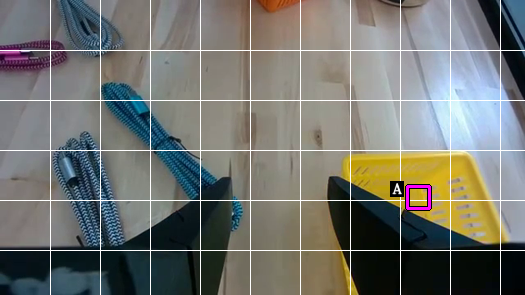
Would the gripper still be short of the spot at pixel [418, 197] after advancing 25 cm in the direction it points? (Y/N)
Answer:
N.
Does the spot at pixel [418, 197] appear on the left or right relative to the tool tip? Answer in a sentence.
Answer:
Relative to the gripper, the spot at pixel [418, 197] is on the right.
